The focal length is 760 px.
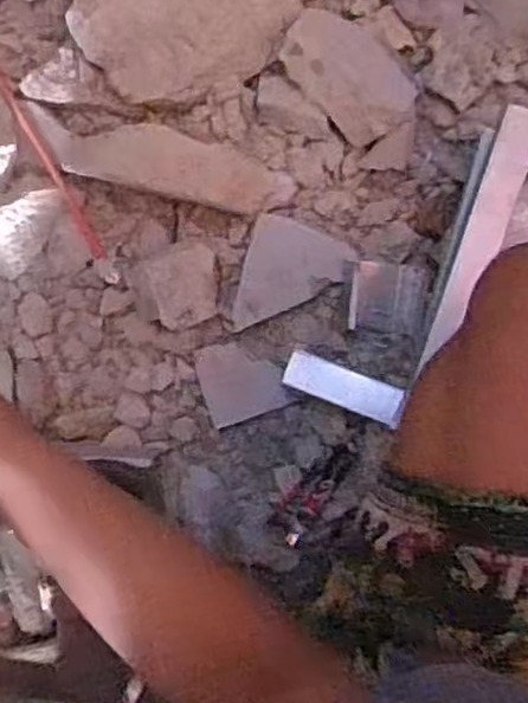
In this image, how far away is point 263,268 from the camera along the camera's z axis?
2.389ft

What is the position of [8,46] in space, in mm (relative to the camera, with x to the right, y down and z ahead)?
(-243, -290, 729)

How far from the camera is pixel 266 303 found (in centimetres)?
73.5

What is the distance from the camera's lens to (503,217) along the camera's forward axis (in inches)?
25.38

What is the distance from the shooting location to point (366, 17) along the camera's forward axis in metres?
0.715

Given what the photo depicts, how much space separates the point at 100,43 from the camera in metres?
0.678

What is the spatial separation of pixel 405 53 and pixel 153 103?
0.777 feet

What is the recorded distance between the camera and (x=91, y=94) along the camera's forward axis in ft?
2.353

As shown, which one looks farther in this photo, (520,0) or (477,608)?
(520,0)

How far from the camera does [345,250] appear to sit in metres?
0.713

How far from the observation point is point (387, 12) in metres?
0.706

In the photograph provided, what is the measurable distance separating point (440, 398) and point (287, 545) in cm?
33.3

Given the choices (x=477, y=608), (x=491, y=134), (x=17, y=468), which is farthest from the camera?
(x=491, y=134)

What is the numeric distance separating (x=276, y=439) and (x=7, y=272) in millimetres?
308

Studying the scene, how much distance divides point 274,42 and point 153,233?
205 millimetres

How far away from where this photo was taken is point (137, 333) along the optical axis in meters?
0.737

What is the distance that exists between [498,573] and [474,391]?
3.93 inches

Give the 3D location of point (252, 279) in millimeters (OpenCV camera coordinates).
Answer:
(-11, -68, 731)

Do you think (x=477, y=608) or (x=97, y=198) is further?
(x=97, y=198)

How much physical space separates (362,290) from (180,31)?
0.950 feet

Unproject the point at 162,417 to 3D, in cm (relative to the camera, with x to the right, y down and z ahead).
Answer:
(-9.9, 6.5, 73.9)

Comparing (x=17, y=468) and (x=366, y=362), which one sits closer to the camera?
(x=17, y=468)

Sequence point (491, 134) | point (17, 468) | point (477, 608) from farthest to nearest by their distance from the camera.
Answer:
1. point (491, 134)
2. point (477, 608)
3. point (17, 468)
